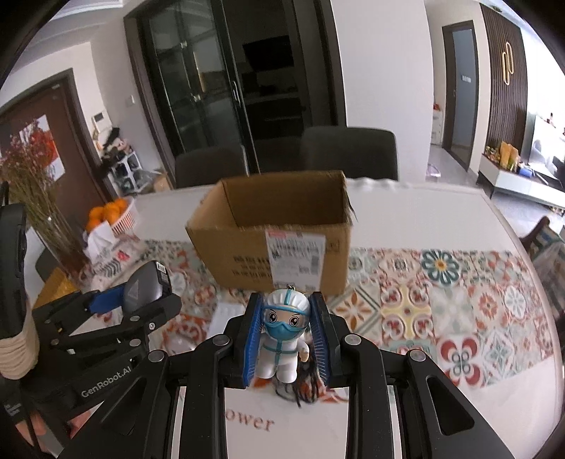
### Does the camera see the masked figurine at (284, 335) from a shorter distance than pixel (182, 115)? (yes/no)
Yes.

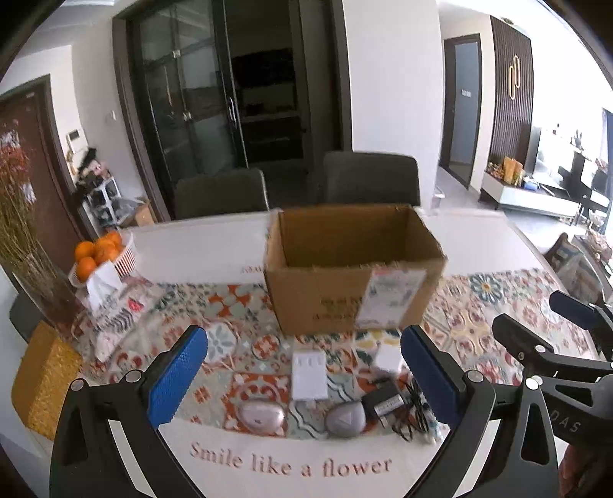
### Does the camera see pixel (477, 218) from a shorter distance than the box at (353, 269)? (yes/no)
No.

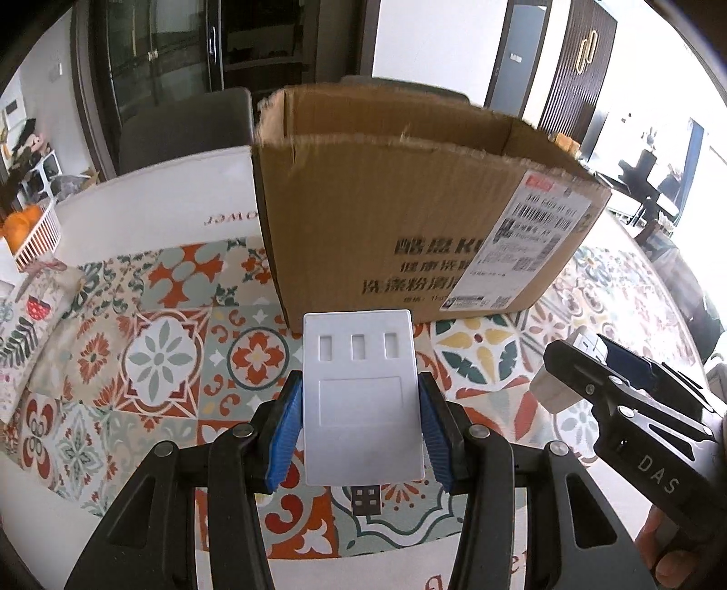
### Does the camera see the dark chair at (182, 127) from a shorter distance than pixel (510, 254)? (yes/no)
No.

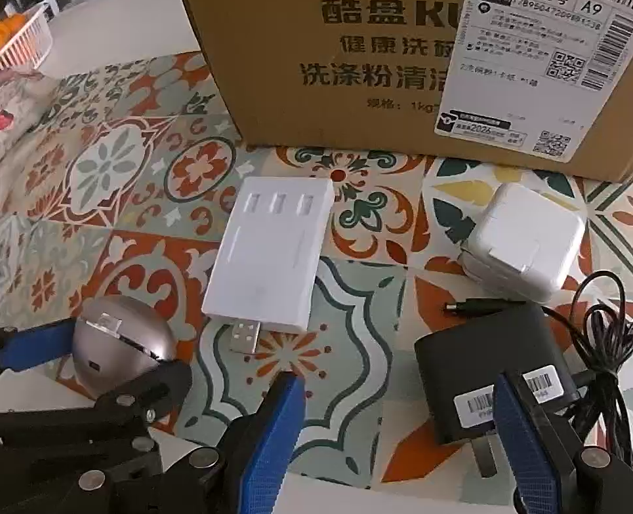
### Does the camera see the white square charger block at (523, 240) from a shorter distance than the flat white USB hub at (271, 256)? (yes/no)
Yes.

